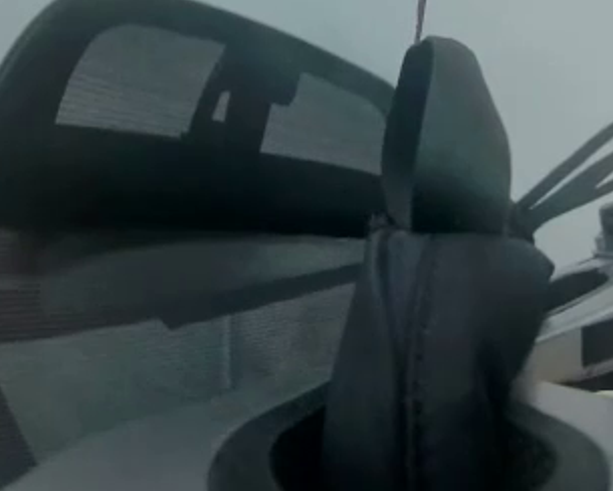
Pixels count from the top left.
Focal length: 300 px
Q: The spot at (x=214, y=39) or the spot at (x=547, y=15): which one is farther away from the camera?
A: the spot at (x=547, y=15)
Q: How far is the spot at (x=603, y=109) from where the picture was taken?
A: 417 millimetres
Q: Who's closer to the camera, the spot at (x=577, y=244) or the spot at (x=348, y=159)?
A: the spot at (x=348, y=159)
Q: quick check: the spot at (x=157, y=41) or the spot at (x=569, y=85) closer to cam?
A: the spot at (x=157, y=41)
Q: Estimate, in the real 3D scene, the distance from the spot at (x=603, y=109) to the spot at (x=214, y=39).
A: 766 millimetres
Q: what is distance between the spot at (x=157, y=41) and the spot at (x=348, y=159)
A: 184 millimetres
